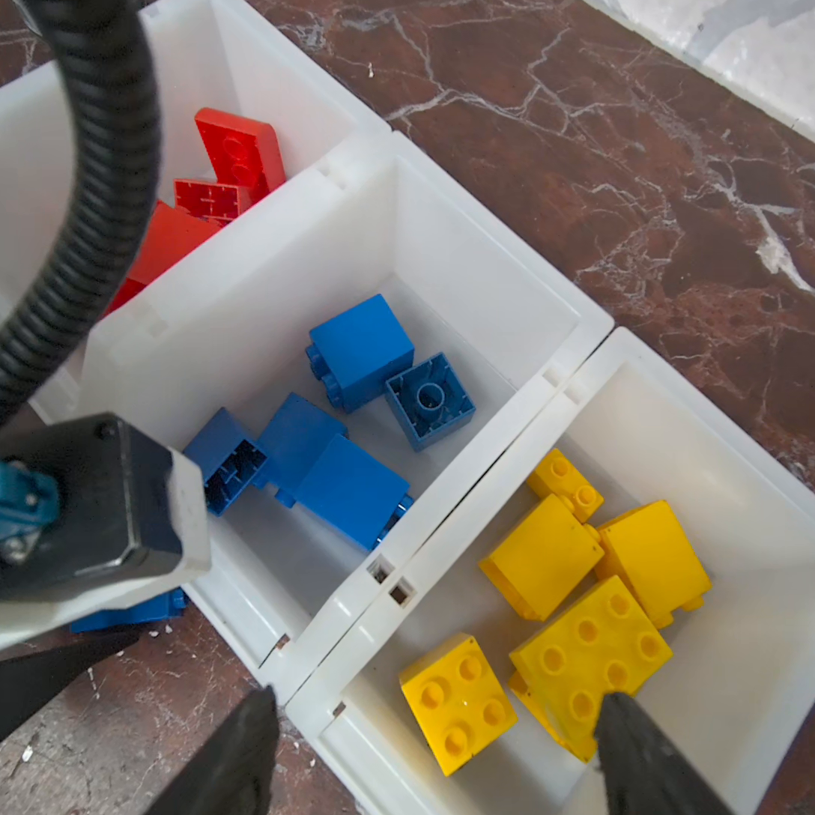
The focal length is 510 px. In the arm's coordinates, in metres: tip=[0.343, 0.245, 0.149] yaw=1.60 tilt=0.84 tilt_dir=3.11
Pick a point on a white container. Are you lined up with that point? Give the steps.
White container: pixel (517, 810)
Spot straight below the gripper: (407, 674)
Gap right in the picture ≈ 0.048 m
Gap up in the picture ≈ -0.051 m
Picture right, in the arm's axes = (cos(yaw), sin(yaw)) = (cos(1.60), sin(1.60)) = (-0.029, 1.000)
Picture up, in the arm's axes = (-sin(yaw), cos(yaw)) = (-1.000, -0.029)
Move = gap right * picture right + gap up * picture up = 0.048 * (-0.029, 1.000) + (-0.051) * (-1.000, -0.029) = (0.050, 0.049) m
Goal = tip + move = (0.343, 0.245) + (0.050, 0.049) = (0.393, 0.294) m
Distance to move = sqrt(0.050^2 + 0.049^2) = 0.070 m
Lined up (within 0.02 m)? 0.070 >= 0.02, so no
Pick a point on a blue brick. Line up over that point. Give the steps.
Blue brick: pixel (227, 457)
Spot straight below the gripper: (407, 674)
Gap right in the picture ≈ -0.073 m
Gap up in the picture ≈ 0.076 m
Picture right, in the arm's axes = (cos(yaw), sin(yaw)) = (cos(1.60), sin(1.60)) = (-0.029, 1.000)
Picture up, in the arm's axes = (-sin(yaw), cos(yaw)) = (-1.000, -0.029)
Move = gap right * picture right + gap up * picture up = -0.073 * (-0.029, 1.000) + 0.076 * (-1.000, -0.029) = (-0.074, -0.075) m
Goal = tip + move = (0.343, 0.245) + (-0.074, -0.075) = (0.269, 0.170) m
Distance to move = sqrt((-0.074)^2 + (-0.075)^2) = 0.105 m
Lined up already (within 0.02 m)? 0.105 >= 0.02, so no
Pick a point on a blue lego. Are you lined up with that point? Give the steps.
Blue lego: pixel (362, 348)
Spot straight below the gripper: (407, 674)
Gap right in the picture ≈ -0.021 m
Gap up in the picture ≈ 0.126 m
Picture right, in the arm's axes = (cos(yaw), sin(yaw)) = (cos(1.60), sin(1.60)) = (-0.029, 1.000)
Picture up, in the arm's axes = (-sin(yaw), cos(yaw)) = (-1.000, -0.029)
Move = gap right * picture right + gap up * picture up = -0.021 * (-0.029, 1.000) + 0.126 * (-1.000, -0.029) = (-0.125, -0.025) m
Goal = tip + move = (0.343, 0.245) + (-0.125, -0.025) = (0.218, 0.220) m
Distance to move = sqrt((-0.125)^2 + (-0.025)^2) = 0.127 m
Lined up (within 0.02 m)? 0.127 >= 0.02, so no
